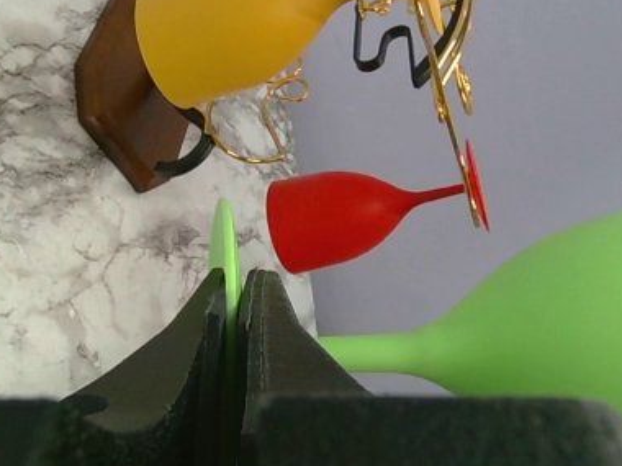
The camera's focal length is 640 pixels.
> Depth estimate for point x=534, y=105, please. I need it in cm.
84 centimeters.
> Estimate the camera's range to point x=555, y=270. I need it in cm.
18 centimeters.
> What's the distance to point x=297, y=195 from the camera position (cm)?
53 centimeters.
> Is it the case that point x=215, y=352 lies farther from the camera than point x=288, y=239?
No.
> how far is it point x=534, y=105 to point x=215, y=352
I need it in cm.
82 centimeters.
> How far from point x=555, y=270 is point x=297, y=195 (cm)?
36 centimeters.
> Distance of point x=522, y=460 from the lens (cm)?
3 centimeters.
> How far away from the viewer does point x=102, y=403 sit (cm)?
7 centimeters.
